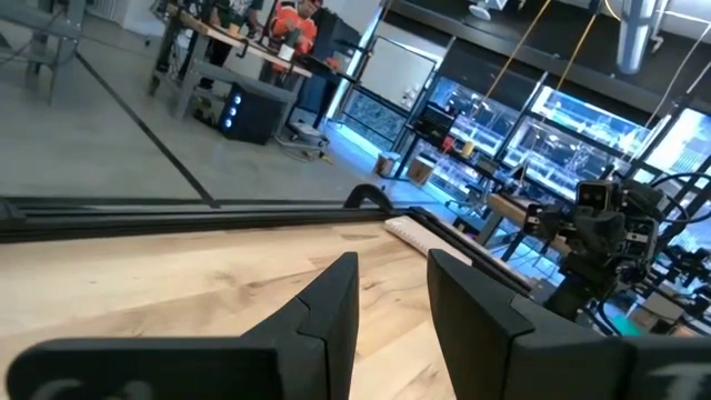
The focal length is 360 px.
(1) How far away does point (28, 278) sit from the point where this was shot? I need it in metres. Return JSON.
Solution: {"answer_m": 0.3}
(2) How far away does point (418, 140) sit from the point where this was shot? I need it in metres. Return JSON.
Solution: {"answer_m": 5.0}
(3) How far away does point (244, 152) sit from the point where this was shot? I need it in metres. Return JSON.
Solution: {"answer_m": 3.5}
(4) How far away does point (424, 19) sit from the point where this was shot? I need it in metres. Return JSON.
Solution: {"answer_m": 4.9}
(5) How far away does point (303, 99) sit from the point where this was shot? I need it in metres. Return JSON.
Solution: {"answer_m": 4.7}
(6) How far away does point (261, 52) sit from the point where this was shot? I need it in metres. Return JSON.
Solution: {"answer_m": 3.2}
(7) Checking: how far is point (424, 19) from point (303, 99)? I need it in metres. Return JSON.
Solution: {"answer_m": 2.0}
